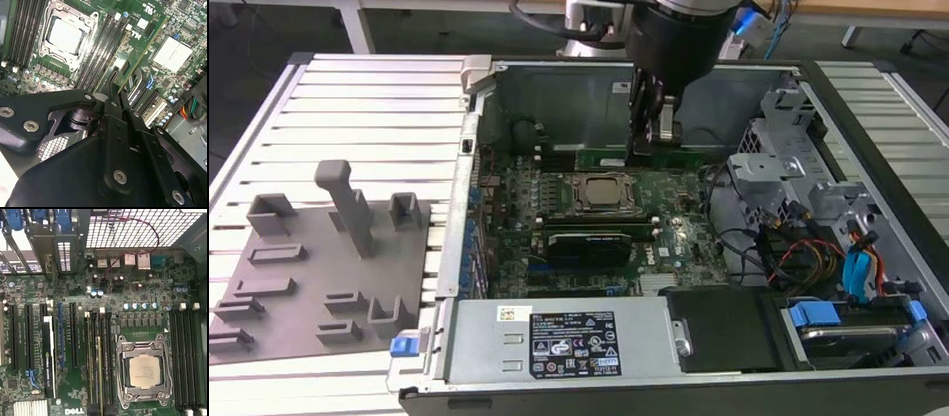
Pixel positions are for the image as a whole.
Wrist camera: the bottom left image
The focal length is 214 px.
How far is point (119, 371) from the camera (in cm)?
29.8
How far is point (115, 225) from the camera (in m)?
0.22
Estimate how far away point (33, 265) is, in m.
0.27
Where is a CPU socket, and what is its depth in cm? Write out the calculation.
Position in the image: (144, 371)
Edges: (141, 341), (145, 400)
Span in the image = √((145 − 141)² + (400 − 341)²) = 59 px
Real span ≈ 8.2 cm
Distance = focal length × real span ÷ span in the image = 214 × 8.2 ÷ 59 = 29.7 cm
